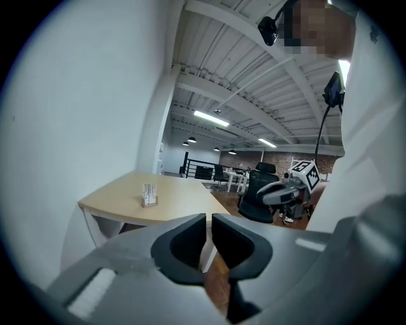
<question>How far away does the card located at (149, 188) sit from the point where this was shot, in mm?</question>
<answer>530mm</answer>
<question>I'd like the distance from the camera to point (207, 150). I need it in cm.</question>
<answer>477cm</answer>
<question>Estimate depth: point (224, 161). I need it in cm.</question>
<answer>481cm</answer>
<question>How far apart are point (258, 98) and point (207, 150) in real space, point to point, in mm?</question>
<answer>3222mm</answer>
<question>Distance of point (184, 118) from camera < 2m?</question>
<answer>No</answer>
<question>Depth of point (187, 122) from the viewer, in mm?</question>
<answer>4412mm</answer>
